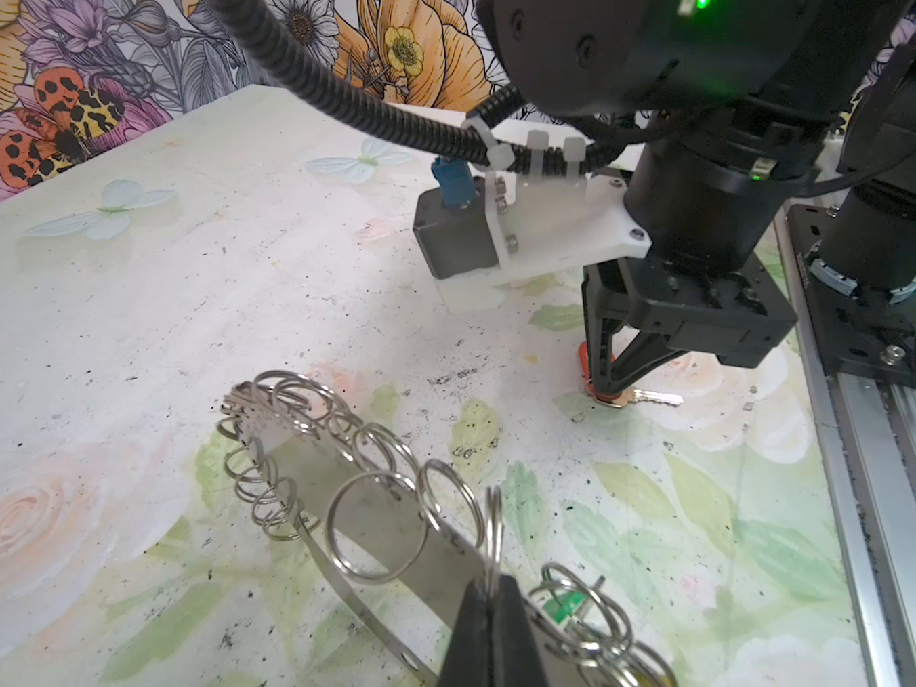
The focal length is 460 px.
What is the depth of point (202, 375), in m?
0.289
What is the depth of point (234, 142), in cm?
53.4
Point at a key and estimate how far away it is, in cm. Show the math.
Position in the image: (633, 393)
Edges: (597, 398), (681, 396)
Apparent size = √((681 − 597)² + (398 − 396)²) = 84 px
Actual size ≈ 5.2 cm
Depth = focal length × actual size / apparent size = 460 × 5.2 / 84 = 28.5 cm
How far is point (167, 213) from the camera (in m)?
0.424
